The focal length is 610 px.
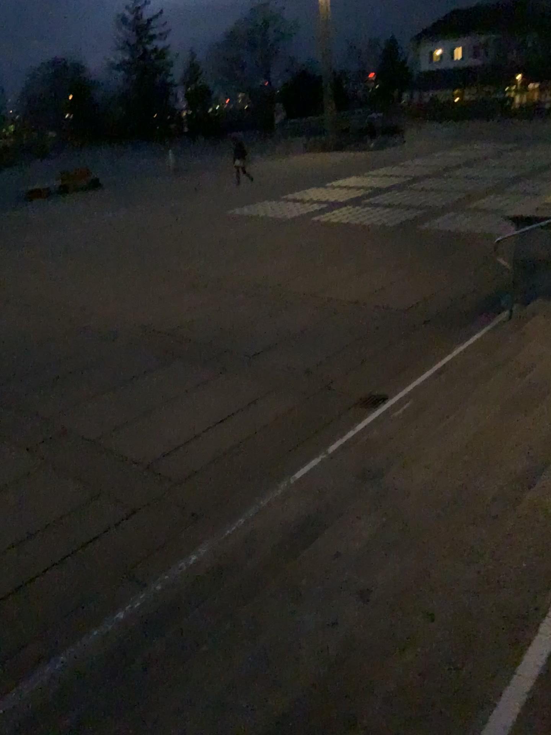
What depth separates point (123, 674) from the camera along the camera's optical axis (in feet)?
8.61

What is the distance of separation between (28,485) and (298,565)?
264cm

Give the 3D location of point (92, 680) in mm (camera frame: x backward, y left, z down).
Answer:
(-2693, 804, 1414)

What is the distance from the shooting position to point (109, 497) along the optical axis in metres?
4.47

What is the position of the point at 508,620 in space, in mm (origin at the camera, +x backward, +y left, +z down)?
(-1944, -743, 829)

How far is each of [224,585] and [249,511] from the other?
94cm

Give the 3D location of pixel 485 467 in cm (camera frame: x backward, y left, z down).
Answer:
(-309, -107, 55)

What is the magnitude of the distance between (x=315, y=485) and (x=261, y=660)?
5.53ft

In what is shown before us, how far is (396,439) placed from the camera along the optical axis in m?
4.14

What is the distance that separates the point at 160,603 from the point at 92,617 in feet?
1.45

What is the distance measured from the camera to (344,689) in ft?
6.38

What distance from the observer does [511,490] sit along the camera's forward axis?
107 inches

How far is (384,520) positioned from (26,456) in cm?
322

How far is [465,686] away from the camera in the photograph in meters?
1.76

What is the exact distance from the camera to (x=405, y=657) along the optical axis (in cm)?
194

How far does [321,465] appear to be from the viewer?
14.0 feet

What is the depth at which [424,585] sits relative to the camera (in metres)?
2.31
